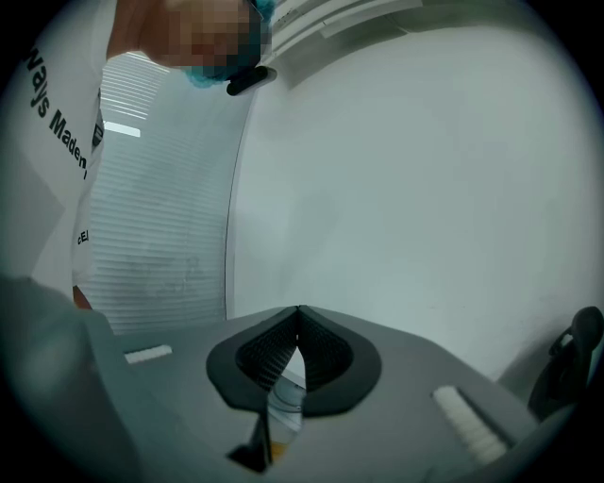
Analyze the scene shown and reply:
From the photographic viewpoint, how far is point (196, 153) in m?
0.498

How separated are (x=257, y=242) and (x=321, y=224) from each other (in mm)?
308

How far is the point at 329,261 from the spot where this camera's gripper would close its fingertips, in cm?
40.6

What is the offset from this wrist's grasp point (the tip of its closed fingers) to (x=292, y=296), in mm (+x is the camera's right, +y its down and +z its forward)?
(-33, 172, 433)

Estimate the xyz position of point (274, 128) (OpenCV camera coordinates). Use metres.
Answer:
(-0.165, -0.655, 0.709)

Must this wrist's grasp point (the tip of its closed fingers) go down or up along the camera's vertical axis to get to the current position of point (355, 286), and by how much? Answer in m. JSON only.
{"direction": "down", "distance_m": 0.105}

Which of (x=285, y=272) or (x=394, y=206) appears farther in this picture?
(x=285, y=272)

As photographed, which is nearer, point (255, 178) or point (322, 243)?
point (322, 243)

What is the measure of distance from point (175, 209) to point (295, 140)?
638 mm

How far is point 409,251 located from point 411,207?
0.508 ft

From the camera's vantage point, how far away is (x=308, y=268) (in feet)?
1.726

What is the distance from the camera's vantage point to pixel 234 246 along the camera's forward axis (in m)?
0.630

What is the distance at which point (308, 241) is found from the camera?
541mm

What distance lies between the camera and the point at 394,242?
42.7cm

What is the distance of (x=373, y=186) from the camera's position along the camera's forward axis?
0.470 meters

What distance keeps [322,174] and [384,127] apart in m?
0.365

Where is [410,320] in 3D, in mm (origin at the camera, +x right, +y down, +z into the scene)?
(361, 270, 373)

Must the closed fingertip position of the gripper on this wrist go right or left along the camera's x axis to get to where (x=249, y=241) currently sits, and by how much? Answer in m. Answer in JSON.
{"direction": "left", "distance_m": 0.241}

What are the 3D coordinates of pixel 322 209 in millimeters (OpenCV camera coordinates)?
(77, -114, 534)

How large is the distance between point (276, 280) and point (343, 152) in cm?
60.8

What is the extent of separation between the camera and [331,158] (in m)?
0.546

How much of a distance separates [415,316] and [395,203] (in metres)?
0.394

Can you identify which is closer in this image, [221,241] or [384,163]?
[384,163]

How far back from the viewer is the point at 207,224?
55.0 cm

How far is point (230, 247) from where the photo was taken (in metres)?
0.619
